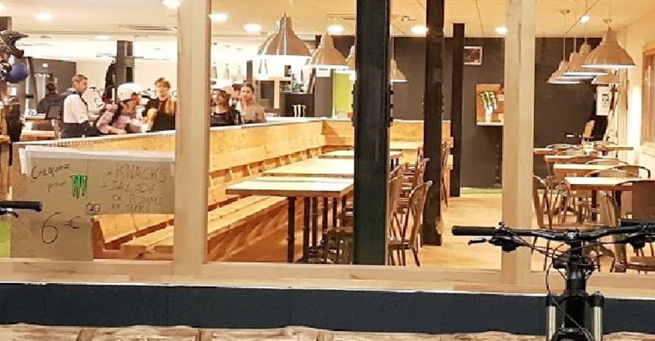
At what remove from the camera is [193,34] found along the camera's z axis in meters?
4.63

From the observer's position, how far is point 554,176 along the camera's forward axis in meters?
9.42

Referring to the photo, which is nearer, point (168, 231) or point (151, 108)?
point (168, 231)

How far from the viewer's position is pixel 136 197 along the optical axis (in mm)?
4899

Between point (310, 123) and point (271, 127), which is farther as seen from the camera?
point (310, 123)

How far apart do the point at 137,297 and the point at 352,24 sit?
9773 millimetres

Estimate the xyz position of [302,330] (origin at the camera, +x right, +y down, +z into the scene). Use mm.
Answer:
(-96, 652, 4400)

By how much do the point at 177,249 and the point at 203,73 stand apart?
2.49 feet

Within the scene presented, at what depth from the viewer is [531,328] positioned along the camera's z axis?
4.37m

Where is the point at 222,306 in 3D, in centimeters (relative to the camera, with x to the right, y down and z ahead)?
(-44, 57, 461)

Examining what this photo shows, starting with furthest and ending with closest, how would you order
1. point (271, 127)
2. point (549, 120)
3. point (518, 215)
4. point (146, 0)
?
point (549, 120), point (146, 0), point (271, 127), point (518, 215)

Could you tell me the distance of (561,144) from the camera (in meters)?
14.3

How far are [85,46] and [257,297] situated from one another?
1682 cm

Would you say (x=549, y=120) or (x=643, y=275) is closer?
(x=643, y=275)

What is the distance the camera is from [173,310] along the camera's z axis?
464cm

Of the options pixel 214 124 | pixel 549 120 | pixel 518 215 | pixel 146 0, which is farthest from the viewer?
pixel 549 120

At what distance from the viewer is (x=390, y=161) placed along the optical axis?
6038mm

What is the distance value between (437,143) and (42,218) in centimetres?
555

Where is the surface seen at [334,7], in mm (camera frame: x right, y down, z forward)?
(94, -1808, 12055)

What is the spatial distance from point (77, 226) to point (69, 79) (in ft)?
68.7

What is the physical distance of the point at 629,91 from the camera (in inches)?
549

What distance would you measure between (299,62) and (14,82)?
12.9ft

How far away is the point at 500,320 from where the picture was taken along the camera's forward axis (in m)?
4.39
